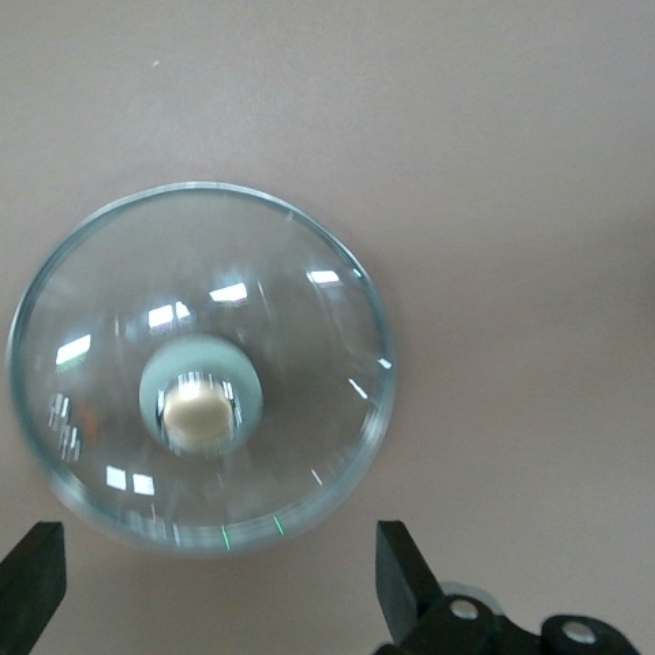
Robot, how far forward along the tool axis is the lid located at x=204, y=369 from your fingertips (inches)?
6 inches
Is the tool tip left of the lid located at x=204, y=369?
Nope
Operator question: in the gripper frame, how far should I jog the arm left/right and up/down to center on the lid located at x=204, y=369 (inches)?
Left: 1 inch / up: 1 inch
